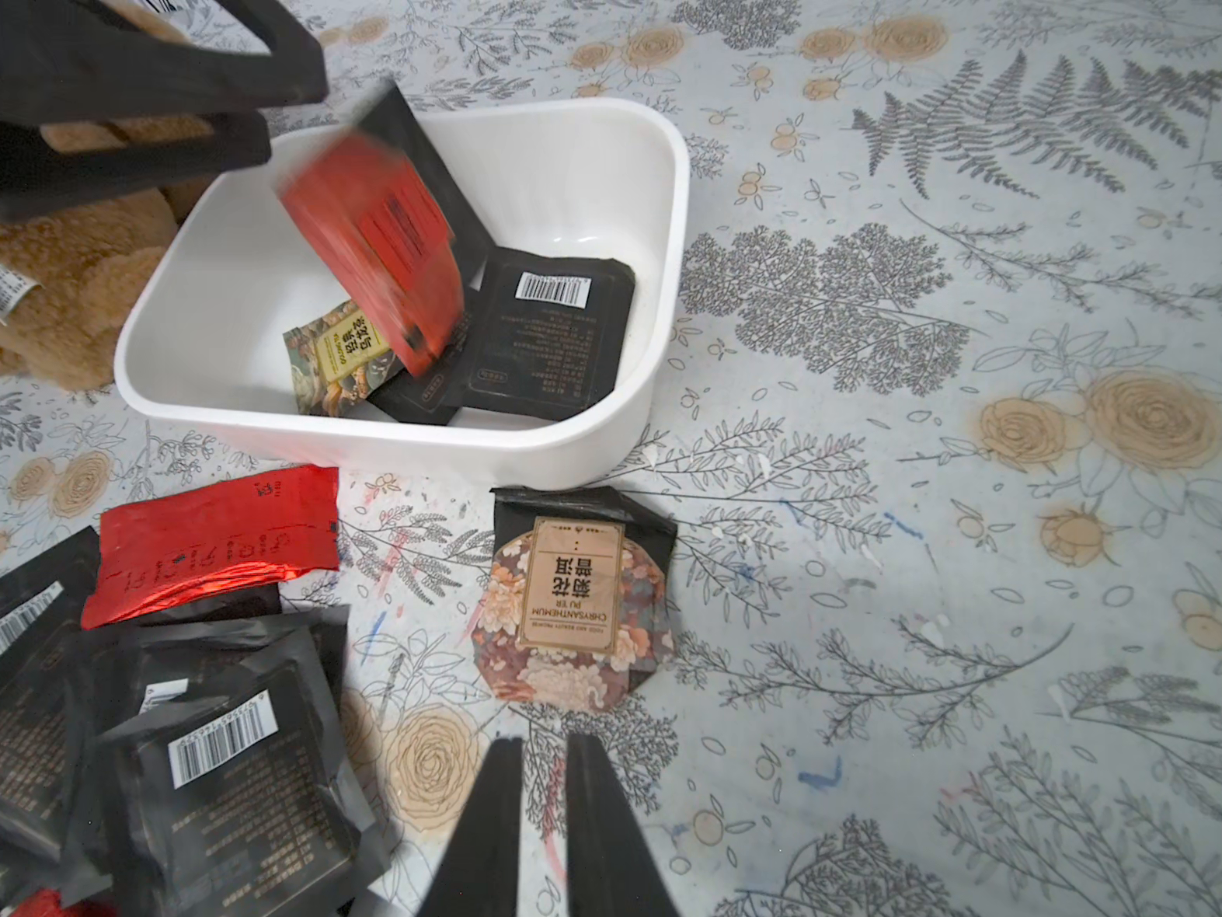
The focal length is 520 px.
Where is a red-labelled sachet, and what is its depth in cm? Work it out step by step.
Location: (216, 538)
Endpoints: (195, 490), (220, 592)
Apparent size = sqrt((220 - 195)**2 + (592 - 490)**2) = 105 px
Actual size ~ 4.8 cm
Depth = focal length * actual size / apparent size = 520 * 4.8 / 105 = 23.8 cm
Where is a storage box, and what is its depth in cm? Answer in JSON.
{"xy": [573, 172], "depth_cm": 25.3}
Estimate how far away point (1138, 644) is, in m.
0.163
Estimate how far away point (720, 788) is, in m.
0.172
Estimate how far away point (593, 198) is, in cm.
26.0
